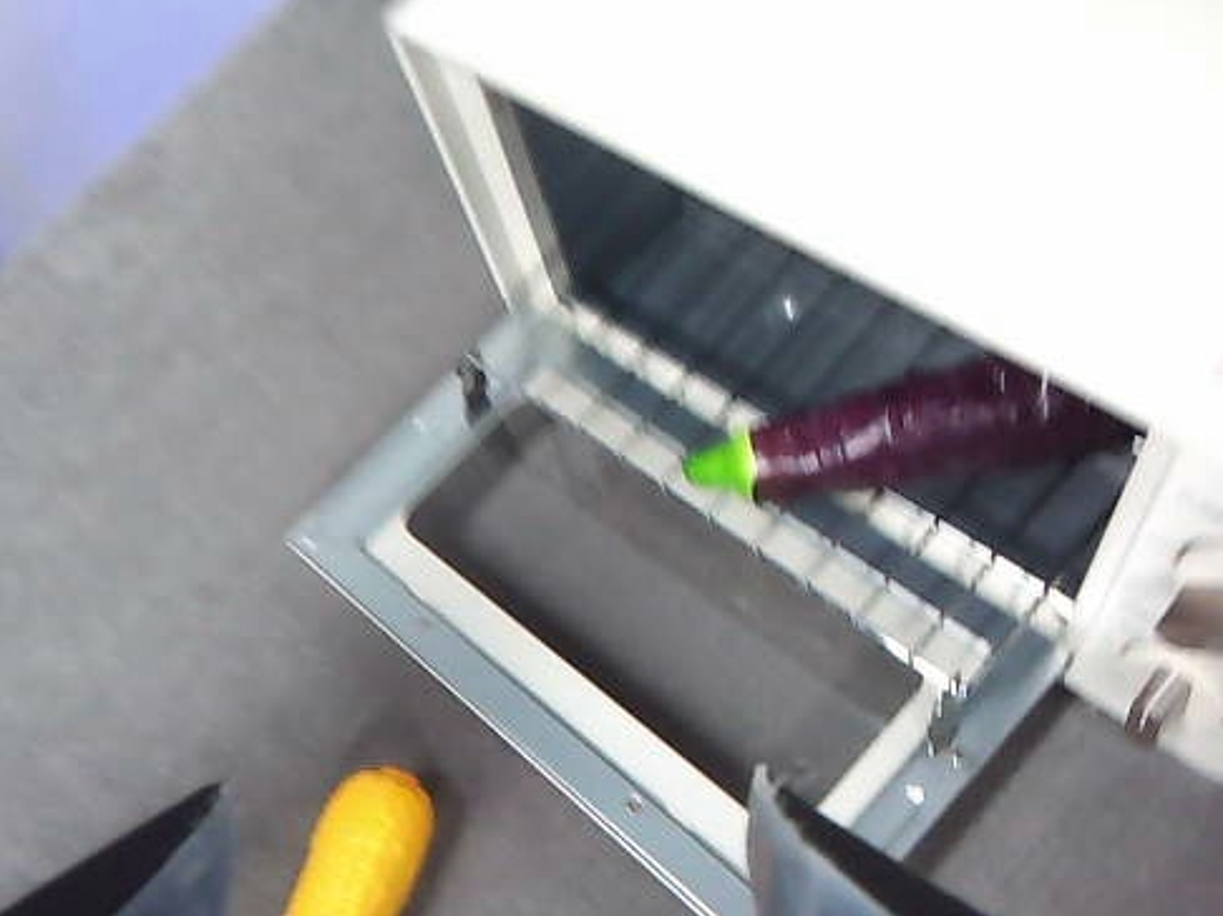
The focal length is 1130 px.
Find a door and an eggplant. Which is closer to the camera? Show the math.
Door: at (607, 647), depth ≈ 50.7 cm
Eggplant: at (909, 429), depth ≈ 38.7 cm
Comparison: 38.7 < 50.7
Closer: eggplant
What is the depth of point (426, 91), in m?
0.428
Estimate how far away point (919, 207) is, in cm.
31.4
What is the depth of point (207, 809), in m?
0.119
